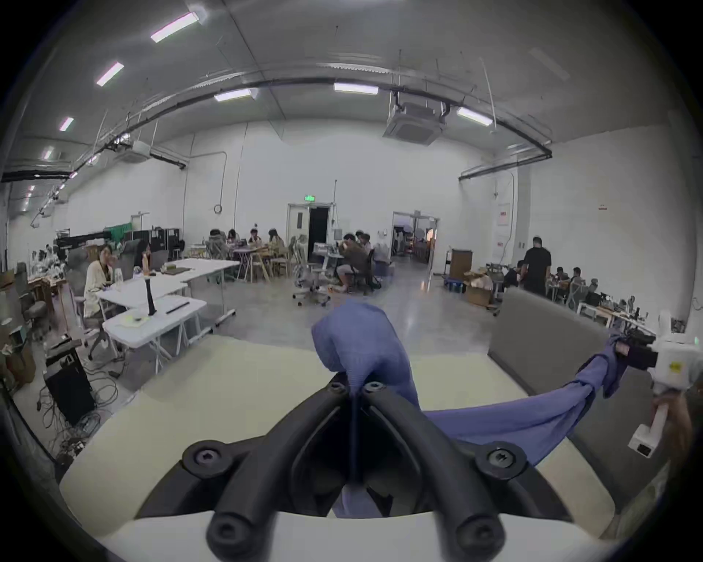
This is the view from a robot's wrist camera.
The spot at pixel <197, 287> or the spot at pixel <299, 144>, farther from camera?
It's the spot at pixel <299, 144>.
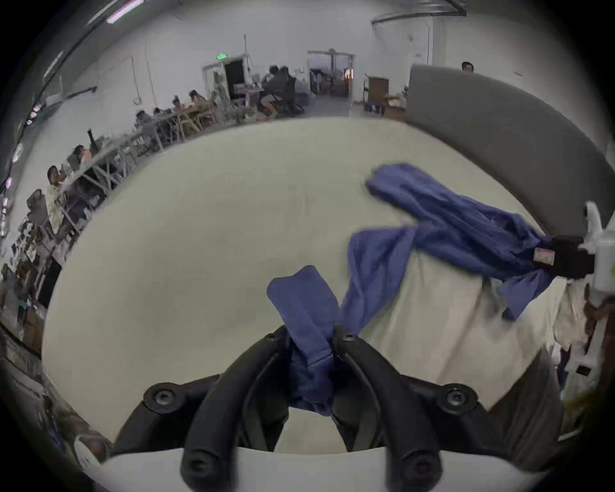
The spot at pixel <420, 140> or the spot at pixel <363, 157>, farther from camera?
It's the spot at pixel <420, 140>.
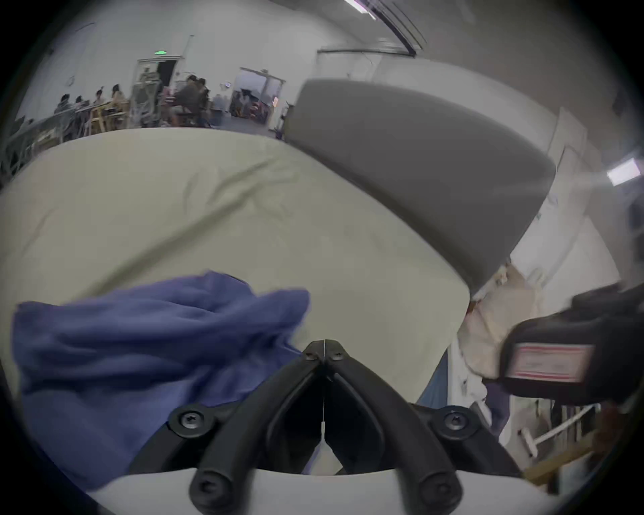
The spot at pixel <435, 116> or the spot at pixel <237, 249>, farther from camera?
It's the spot at pixel <435, 116>.
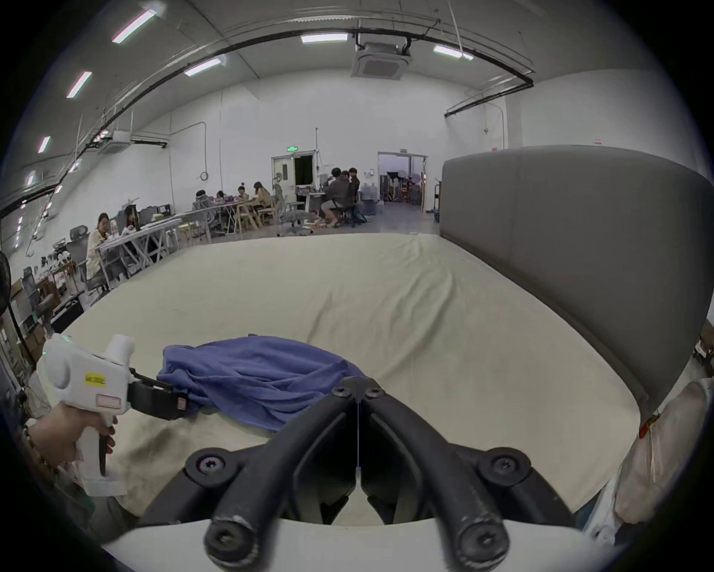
The spot at pixel <254, 339> or the spot at pixel <429, 411>, farther from camera?
It's the spot at pixel <254, 339>.
